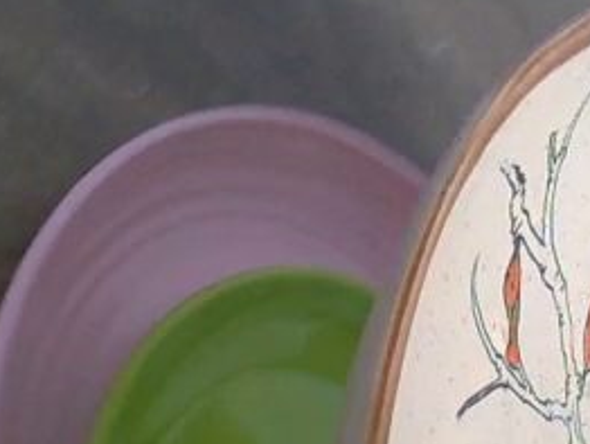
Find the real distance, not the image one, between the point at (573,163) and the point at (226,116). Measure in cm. It comes to 12.2 cm.
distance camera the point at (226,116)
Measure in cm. Close to 24.3 cm.
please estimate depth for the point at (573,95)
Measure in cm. I'd estimate 13.5 cm.
